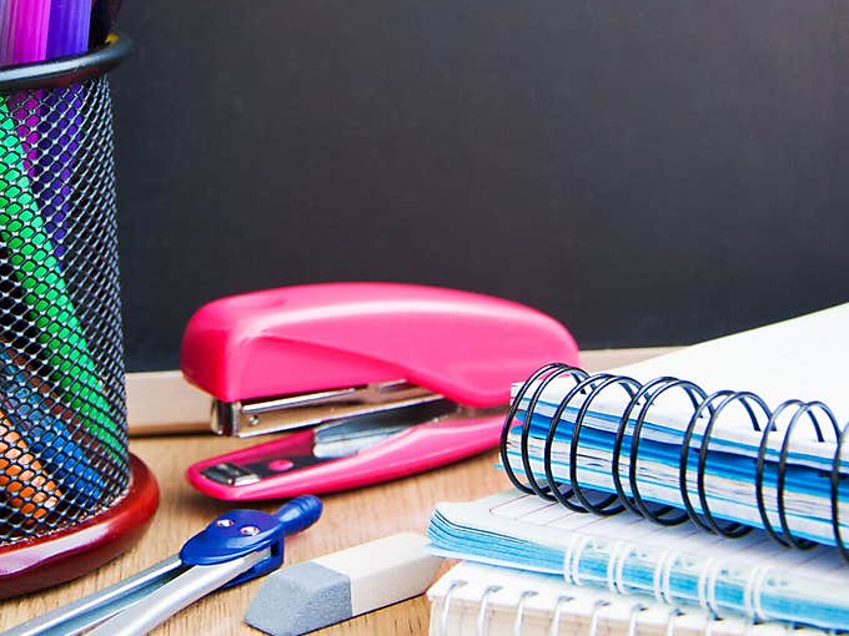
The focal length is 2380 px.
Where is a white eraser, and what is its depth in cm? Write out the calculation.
Pixel: (345, 584)
Edge pixels: (246, 617), (432, 555)
Apparent span = sqrt((432 - 246)^2 + (617 - 555)^2) = 196 px
Actual span ≈ 4.1 cm
Depth = focal length * actual span / apparent span = 2380 * 4.1 / 196 = 49.8 cm
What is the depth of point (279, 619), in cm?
49.0
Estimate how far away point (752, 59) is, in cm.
62.1
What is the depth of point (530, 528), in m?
0.47
